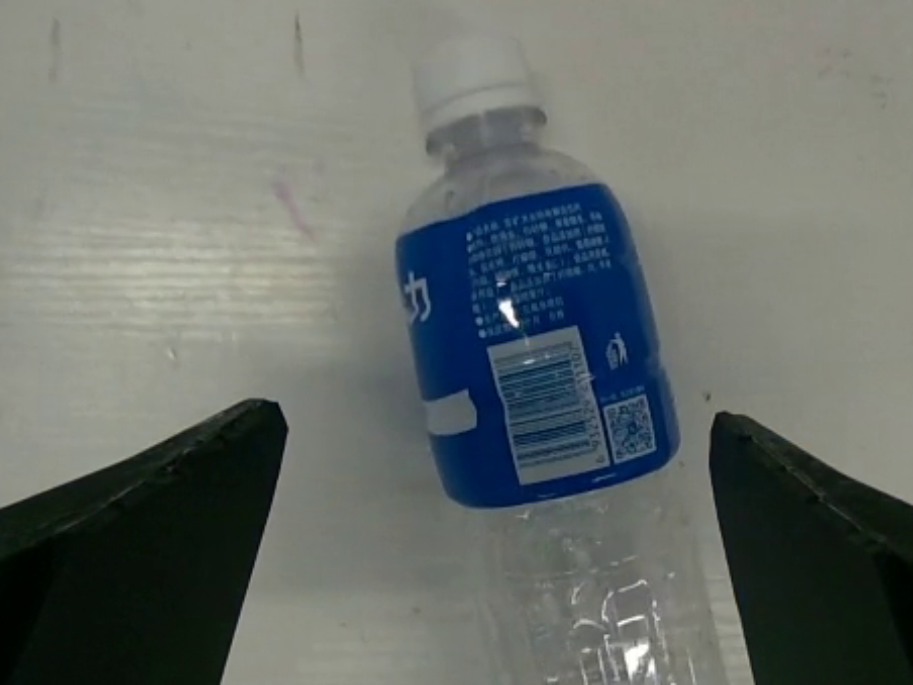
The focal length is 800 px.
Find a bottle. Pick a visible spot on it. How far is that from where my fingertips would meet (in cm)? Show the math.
Where the fingertips would meet: at (490, 425), depth ≈ 14.9 cm
Bottle: at (526, 298), depth ≈ 17.7 cm
Forward = object depth − fingertip depth = 17.7 − 14.9 = 2.8 cm
Right of the fingertips ≈ 0.7 cm
Down from the fingertips ≈ -2.5 cm
Straight-line distance = √(forward² + right² + down²) = √(2.8² + 0.7² + (-2.5)²) = 3.8 cm
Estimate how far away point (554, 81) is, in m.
0.23
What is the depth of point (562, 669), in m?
0.24
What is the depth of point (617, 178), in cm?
23.7
